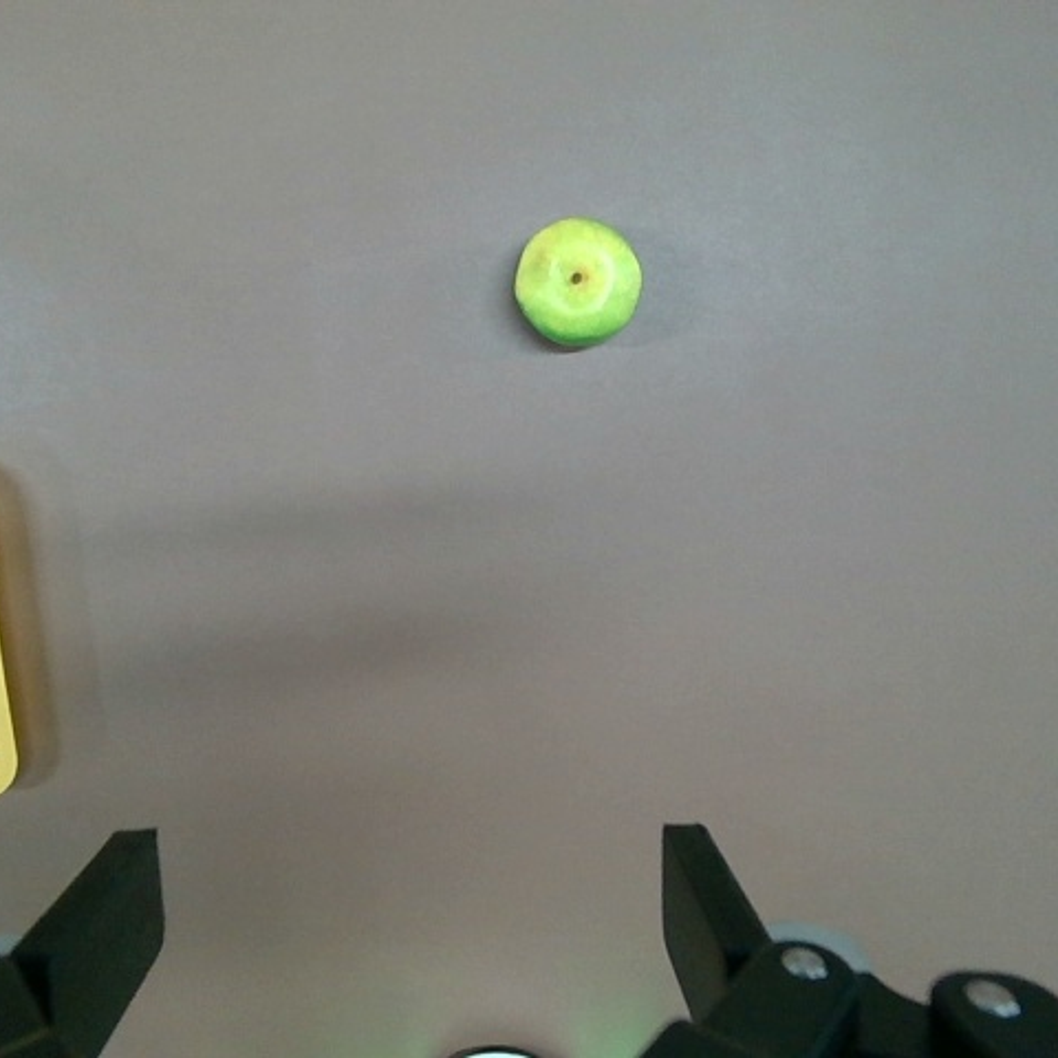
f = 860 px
the apple grasp width (centimetres) = 7.7
estimated depth of the apple (centimetres) = 52.9
